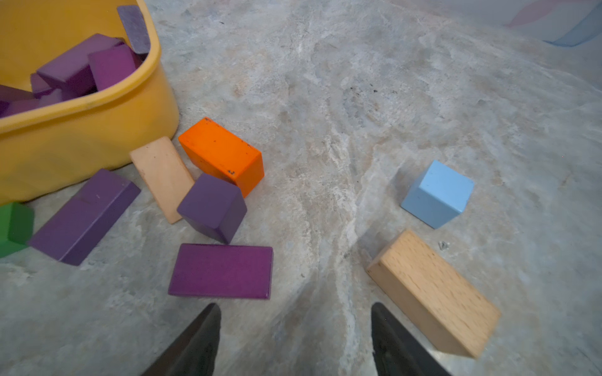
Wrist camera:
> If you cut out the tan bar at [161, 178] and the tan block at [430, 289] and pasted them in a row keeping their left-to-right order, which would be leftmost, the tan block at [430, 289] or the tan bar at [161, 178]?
the tan bar
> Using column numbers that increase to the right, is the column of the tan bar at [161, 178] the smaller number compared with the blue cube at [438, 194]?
yes
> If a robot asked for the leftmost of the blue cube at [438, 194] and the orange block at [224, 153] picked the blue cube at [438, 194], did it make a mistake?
yes
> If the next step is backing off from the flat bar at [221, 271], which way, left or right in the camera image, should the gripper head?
right
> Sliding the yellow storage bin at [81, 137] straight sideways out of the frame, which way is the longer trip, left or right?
right
